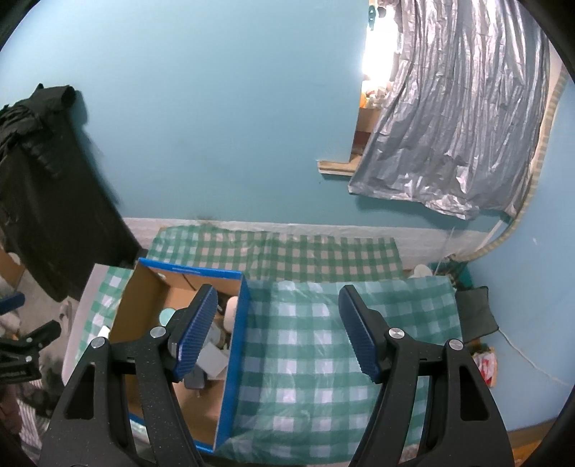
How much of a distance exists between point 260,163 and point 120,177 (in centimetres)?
67.2

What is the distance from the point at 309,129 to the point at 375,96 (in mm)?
279

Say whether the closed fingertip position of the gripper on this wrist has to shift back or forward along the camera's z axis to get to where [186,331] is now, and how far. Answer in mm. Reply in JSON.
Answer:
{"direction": "back", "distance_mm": 50}

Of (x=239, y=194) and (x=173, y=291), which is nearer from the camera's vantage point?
(x=173, y=291)

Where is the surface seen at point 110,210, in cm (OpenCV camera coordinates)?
(-89.5, -11.8, 93.0)

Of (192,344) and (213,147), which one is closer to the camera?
(192,344)

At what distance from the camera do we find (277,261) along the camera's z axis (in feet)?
3.002

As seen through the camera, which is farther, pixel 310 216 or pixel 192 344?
pixel 310 216

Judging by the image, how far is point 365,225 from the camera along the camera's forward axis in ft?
3.128

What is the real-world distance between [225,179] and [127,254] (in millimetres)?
830

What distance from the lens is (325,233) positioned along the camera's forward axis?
998mm

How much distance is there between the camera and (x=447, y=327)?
37.9 cm

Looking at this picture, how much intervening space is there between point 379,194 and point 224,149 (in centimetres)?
56.8

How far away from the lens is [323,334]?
41.2 centimetres

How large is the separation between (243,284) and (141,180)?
77.8cm

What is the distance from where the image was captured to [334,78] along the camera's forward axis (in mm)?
494

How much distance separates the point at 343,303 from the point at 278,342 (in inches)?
13.48

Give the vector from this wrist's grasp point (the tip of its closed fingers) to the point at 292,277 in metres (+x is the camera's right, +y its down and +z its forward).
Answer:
(0.056, 0.143, 0.752)

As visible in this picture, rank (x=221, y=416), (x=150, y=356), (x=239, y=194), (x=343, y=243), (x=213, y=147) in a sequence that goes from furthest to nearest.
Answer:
1. (x=343, y=243)
2. (x=239, y=194)
3. (x=213, y=147)
4. (x=221, y=416)
5. (x=150, y=356)

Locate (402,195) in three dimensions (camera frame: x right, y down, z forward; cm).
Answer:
(44.9, -13.6, 70.4)

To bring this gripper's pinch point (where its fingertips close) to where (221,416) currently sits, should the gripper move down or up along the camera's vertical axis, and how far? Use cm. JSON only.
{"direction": "down", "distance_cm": 22.6}

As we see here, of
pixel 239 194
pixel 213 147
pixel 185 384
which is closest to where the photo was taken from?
pixel 185 384

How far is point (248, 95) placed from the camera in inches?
21.96

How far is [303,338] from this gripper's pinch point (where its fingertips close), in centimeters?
33.4

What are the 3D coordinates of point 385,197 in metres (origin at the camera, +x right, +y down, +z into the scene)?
(0.386, -0.127, 0.723)

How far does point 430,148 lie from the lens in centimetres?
57.7

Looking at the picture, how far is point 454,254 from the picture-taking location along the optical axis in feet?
3.521
